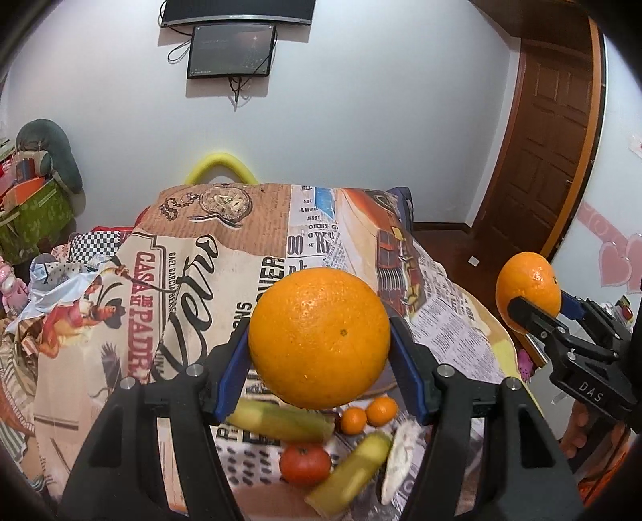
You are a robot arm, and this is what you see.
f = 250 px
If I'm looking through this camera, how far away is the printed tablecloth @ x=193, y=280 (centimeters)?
33.8 centimeters
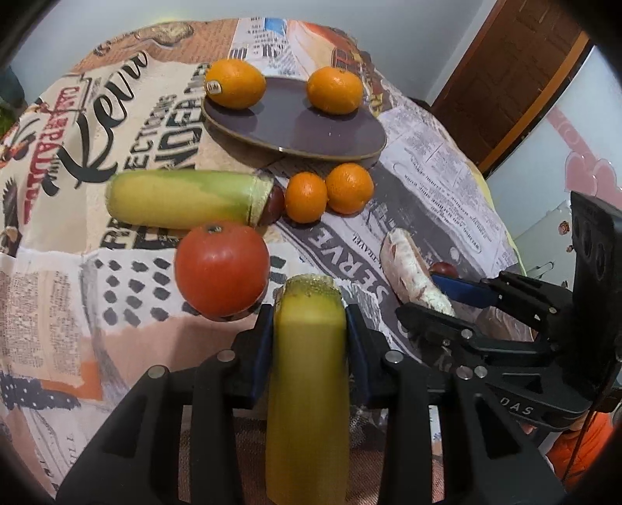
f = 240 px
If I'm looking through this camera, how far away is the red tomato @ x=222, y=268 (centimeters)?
9.8 centimeters
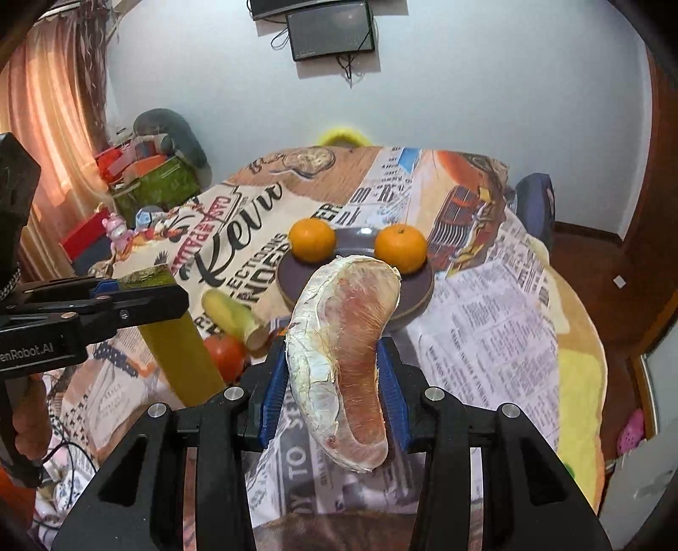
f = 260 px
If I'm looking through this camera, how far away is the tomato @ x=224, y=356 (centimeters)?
22.1 centimeters
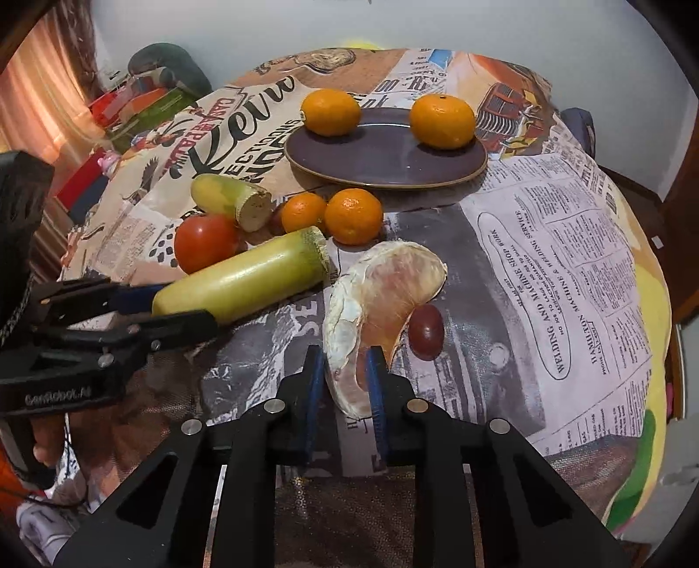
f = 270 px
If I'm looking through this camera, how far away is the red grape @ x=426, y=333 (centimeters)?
13.2 centimeters
